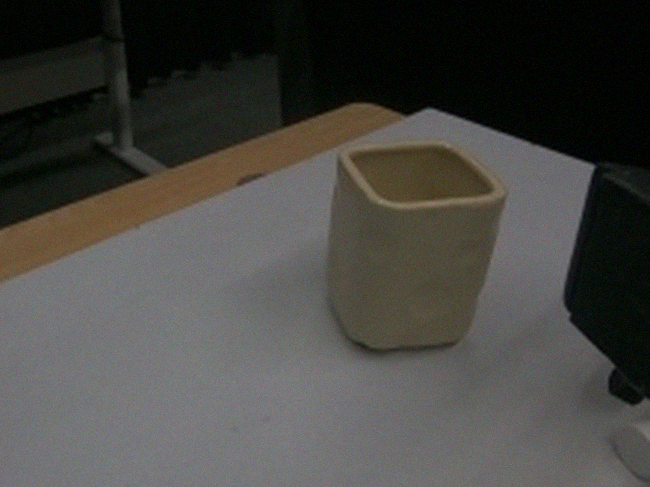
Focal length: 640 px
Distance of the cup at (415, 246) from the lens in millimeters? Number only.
365
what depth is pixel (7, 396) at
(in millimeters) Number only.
353
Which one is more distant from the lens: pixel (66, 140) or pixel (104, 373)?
pixel (66, 140)
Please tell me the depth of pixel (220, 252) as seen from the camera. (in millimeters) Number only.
494
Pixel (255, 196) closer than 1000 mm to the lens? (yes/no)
yes
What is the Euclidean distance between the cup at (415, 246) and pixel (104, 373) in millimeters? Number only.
198
